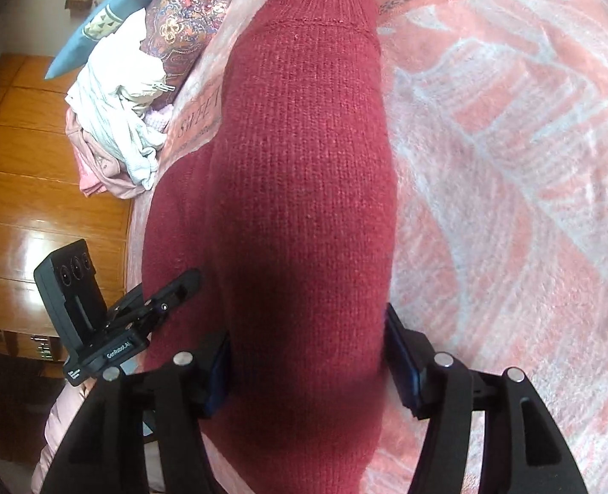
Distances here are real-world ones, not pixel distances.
distance the point at column 267, row 457 and the point at column 307, row 127
Answer:
Approximately 12.9 cm.
distance the point at column 514, row 232 and the point at column 146, row 162
Answer:
Approximately 71.1 cm.
distance the point at column 321, row 268 and the point at column 231, row 416
Answer:
Approximately 7.5 cm.
How far back from the lens is the point at column 231, row 416?
Answer:
Roughly 9.1 cm from the viewpoint.
Is the point at column 146, row 162 nearer the camera than the point at column 267, row 457, or is it the reverse?
Answer:
The point at column 267, row 457, it seems.
What's the camera's distance to the point at column 514, row 232?
Answer:
I'd say 7.7 cm.
Tell me the distance from the viewpoint to the point at column 307, row 127.
Answer:
It's 7.9 cm away.
